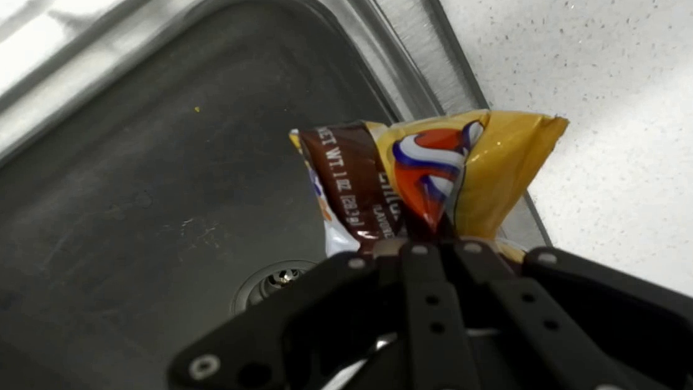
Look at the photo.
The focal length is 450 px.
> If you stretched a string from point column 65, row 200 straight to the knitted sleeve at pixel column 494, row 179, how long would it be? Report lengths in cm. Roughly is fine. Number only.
Not in view.
> What's the z-distance of point column 449, row 156 from the camera? Report lengths in cm. Roughly is fine. Number only.
15
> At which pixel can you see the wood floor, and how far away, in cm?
Wood floor not visible.
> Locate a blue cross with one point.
Can't see any blue cross.
